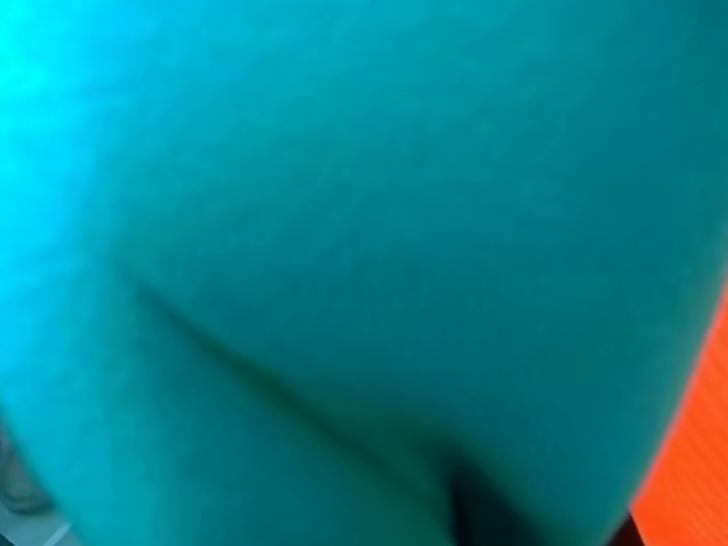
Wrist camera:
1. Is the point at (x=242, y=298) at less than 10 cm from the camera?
Yes.
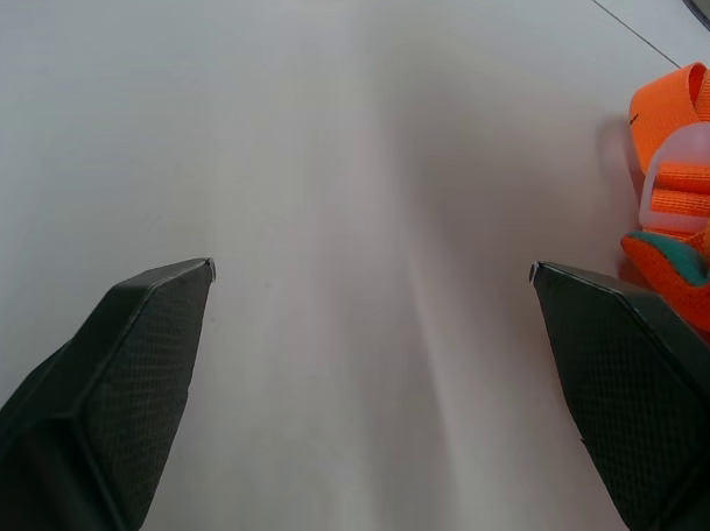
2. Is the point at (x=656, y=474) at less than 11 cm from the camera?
Yes.
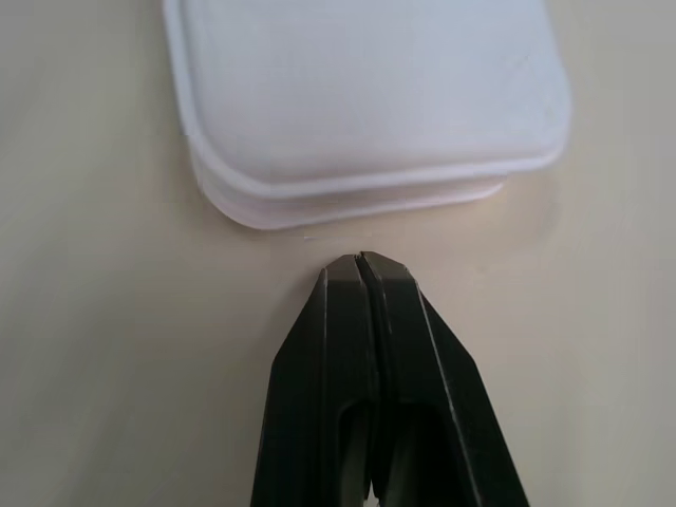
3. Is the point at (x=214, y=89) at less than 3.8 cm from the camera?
No.
